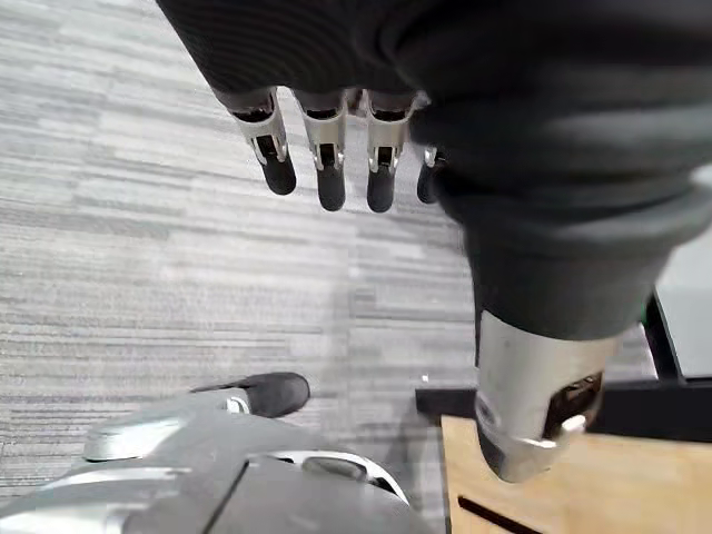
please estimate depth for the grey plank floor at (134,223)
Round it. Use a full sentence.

Relative to the camera, the grey plank floor at (134,223) sits at a depth of 60 centimeters.

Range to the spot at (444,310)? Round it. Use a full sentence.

From where the picture was taken, the spot at (444,310) is about 71 centimeters away.

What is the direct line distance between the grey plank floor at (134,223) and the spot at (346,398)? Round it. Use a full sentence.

Measured point to point, the grey plank floor at (134,223) and the spot at (346,398) are 49 centimeters apart.

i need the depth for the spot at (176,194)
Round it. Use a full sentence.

From the lens, the spot at (176,194) is about 64 centimeters away.

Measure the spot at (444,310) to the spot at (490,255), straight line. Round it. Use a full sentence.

In the real scene, the spot at (444,310) and the spot at (490,255) are separated by 66 centimeters, point to point.

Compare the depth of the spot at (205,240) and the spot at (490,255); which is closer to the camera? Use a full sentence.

In this photo, of the spot at (205,240) and the spot at (490,255), the one closer to the camera is the spot at (490,255).

